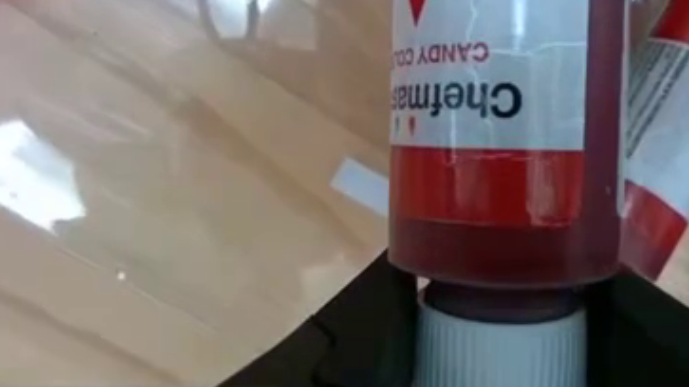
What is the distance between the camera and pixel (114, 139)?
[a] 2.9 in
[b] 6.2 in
[b] 6.2 in
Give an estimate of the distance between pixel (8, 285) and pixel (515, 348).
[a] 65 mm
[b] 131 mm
[b] 131 mm
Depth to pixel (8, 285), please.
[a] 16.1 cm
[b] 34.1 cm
[a] 16.1 cm
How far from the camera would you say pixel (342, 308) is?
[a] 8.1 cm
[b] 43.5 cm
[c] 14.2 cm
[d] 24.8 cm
[a] 8.1 cm
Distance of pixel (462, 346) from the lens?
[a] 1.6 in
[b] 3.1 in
[b] 3.1 in
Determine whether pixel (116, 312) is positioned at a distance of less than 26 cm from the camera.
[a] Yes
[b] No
[a] Yes
